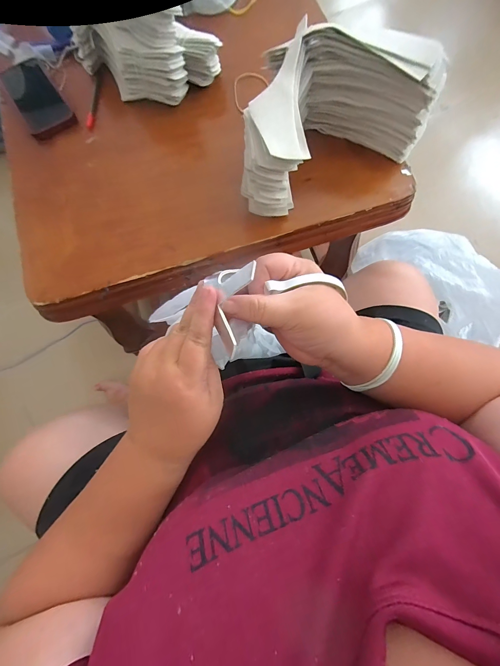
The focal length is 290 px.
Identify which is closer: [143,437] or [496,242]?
[143,437]

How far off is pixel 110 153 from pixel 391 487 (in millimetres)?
595

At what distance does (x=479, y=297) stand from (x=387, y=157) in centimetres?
33.2

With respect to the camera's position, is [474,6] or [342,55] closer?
[342,55]

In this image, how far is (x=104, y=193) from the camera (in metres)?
0.465

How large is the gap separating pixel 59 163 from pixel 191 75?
262 millimetres

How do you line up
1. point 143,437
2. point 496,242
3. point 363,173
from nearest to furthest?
point 143,437 < point 363,173 < point 496,242

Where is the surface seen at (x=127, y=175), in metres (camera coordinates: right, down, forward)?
(-0.200, -0.256, 0.477)

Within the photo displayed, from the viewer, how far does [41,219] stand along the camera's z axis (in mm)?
439

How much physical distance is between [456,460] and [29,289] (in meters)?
0.519

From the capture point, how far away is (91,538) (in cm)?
23.1

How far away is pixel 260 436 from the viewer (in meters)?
0.264

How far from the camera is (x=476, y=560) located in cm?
14.7

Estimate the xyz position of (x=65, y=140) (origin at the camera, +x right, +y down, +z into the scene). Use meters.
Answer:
(-0.310, -0.324, 0.494)

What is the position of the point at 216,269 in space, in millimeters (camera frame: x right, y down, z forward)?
(-53, -101, 467)

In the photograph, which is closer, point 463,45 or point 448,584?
point 448,584

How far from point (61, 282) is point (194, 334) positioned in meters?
0.308

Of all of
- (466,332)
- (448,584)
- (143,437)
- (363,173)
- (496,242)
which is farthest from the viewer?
(496,242)

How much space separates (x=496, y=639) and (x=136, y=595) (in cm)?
18.0

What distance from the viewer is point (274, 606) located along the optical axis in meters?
0.153

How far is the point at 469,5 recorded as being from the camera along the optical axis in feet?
3.524

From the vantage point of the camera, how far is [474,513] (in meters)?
0.162

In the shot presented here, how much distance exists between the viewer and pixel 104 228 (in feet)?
1.476
